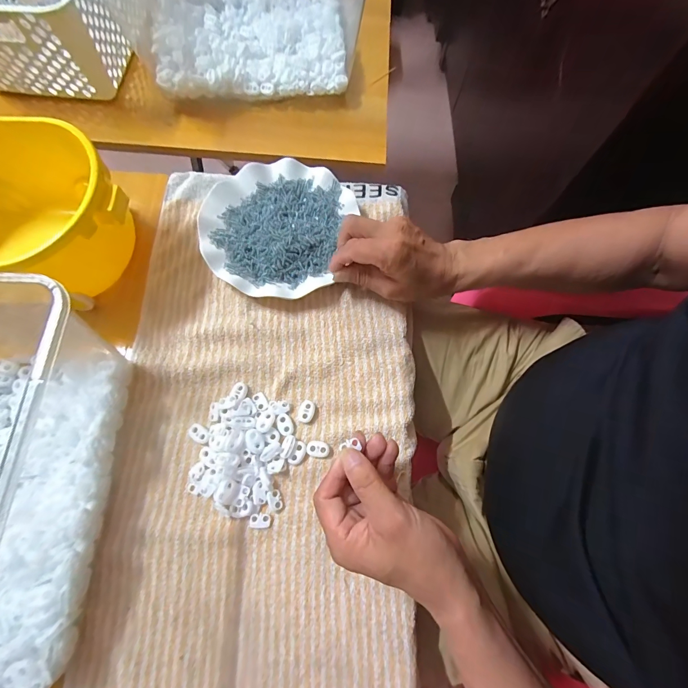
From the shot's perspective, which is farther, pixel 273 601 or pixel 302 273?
pixel 302 273

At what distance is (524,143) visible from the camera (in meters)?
1.203

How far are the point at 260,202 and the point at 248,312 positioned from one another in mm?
140

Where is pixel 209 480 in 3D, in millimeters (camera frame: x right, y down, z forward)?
(-125, 128, 319)

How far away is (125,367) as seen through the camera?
326mm

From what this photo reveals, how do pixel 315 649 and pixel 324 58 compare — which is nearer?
pixel 315 649

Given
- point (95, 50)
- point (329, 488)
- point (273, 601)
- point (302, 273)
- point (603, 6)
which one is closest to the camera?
point (329, 488)

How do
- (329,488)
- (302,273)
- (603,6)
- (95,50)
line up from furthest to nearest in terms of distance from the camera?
(603,6) → (95,50) → (302,273) → (329,488)

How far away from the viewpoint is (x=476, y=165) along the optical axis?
129.4 centimetres

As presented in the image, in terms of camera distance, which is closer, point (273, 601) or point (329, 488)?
point (329, 488)

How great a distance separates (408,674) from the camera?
11.14 inches

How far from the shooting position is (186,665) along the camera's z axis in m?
0.280

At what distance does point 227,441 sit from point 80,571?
144 mm

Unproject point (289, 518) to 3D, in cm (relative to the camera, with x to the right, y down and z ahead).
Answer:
(-5.1, 16.3, 31.8)

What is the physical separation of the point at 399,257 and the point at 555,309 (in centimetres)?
25.6

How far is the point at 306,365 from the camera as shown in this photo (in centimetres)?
36.2

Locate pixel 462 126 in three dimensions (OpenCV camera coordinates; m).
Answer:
(0.415, -0.762, 1.195)

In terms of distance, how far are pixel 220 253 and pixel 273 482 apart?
0.821 feet

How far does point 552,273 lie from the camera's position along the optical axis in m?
0.362

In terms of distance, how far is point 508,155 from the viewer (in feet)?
4.093

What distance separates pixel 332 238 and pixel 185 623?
392 mm

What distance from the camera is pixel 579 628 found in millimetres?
270

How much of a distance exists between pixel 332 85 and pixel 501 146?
1.018m
